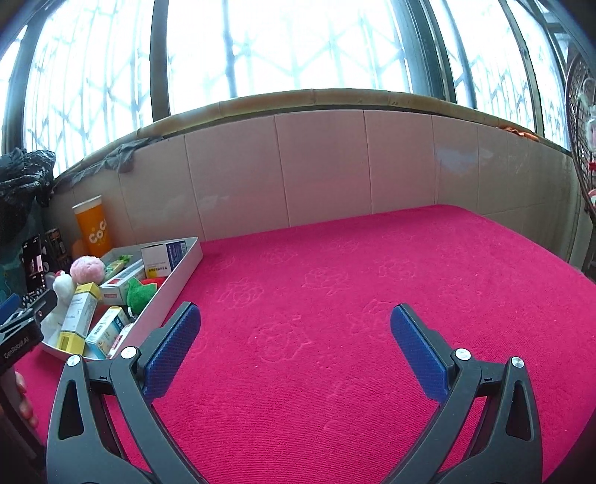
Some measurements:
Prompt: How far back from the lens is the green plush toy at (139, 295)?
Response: approximately 0.227 meters

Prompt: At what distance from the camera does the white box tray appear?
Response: approximately 0.230 meters

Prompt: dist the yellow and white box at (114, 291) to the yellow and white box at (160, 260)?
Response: approximately 0.090 meters

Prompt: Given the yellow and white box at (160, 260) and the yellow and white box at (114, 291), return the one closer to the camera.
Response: the yellow and white box at (114, 291)

